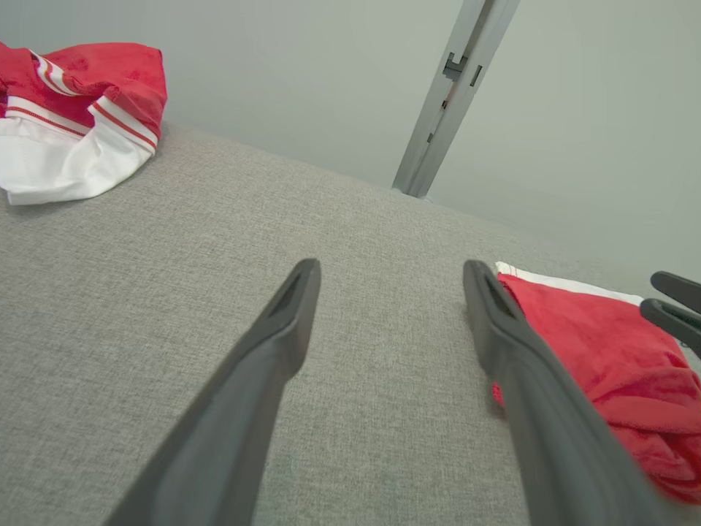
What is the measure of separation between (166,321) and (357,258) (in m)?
0.136

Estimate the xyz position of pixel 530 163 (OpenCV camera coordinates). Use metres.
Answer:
(0.362, -0.201, 0.676)

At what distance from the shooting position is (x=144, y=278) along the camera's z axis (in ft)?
0.700

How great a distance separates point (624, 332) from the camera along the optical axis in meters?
0.233

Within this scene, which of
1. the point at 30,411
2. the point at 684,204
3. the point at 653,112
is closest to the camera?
the point at 30,411

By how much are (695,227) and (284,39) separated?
3.241 ft

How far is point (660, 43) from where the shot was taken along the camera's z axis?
0.534 metres

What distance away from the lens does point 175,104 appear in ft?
2.085

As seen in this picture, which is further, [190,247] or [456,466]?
[190,247]

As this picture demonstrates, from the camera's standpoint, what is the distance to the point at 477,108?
61.8 cm

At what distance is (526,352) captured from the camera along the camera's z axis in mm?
71

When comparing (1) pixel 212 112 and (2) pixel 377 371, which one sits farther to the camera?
(1) pixel 212 112

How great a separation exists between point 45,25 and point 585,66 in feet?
2.944

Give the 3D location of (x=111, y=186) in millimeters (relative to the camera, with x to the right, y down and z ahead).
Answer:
(-171, -55, 264)

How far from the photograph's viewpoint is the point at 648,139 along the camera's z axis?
0.634 metres

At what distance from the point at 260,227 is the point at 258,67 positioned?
17.56 inches

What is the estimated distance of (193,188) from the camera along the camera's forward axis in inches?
11.48
